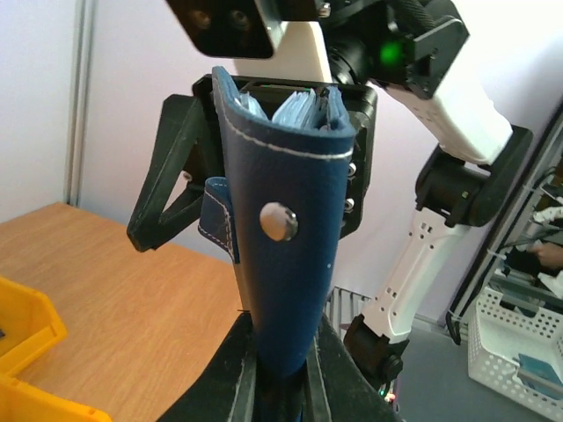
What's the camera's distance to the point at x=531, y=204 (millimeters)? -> 689
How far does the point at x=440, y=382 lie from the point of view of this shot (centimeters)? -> 64
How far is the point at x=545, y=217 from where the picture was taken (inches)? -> 27
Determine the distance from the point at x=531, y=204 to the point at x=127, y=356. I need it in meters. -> 0.79
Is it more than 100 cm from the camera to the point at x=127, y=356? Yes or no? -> no
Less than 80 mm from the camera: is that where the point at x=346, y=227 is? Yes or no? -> no
